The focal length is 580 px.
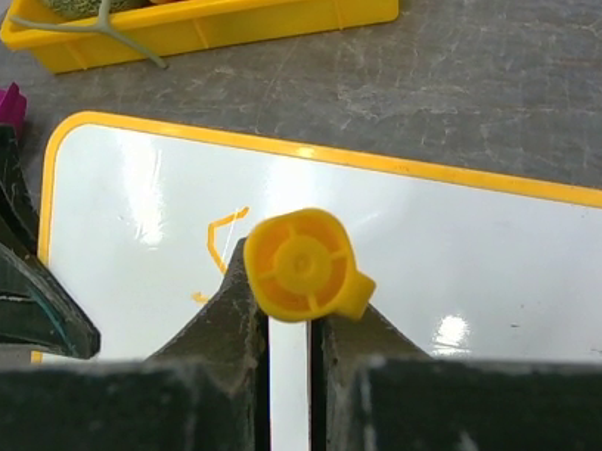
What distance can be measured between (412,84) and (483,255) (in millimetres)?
286

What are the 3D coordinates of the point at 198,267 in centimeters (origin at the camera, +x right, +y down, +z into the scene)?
(-4.3, 1.7, 24.3)

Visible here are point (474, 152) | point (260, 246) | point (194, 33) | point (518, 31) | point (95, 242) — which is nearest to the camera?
point (260, 246)

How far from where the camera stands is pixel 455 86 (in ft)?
1.463

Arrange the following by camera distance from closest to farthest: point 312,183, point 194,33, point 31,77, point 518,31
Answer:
point 312,183, point 518,31, point 194,33, point 31,77

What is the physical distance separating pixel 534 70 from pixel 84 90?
1.309 ft

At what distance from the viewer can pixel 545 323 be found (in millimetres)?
194

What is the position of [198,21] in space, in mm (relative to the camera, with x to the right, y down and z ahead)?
(-88, -176, 484)

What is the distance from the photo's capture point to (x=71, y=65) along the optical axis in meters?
0.541

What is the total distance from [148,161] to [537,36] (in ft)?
1.151

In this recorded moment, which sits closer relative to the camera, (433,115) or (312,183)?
(312,183)

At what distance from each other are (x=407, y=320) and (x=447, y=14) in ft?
1.174

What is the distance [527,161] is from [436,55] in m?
0.123

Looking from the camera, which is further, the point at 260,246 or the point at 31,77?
the point at 31,77

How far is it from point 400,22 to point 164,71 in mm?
219

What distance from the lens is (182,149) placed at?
23.8 centimetres

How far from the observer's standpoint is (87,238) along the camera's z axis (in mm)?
262

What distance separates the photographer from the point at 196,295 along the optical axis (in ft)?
0.804

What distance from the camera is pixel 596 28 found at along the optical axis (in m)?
0.442

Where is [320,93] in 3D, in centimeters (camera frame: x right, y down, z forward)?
(1.7, -11.0, 47.3)

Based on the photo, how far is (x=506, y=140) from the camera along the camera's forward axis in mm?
413

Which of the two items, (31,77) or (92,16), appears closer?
(92,16)

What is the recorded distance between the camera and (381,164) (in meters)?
0.207
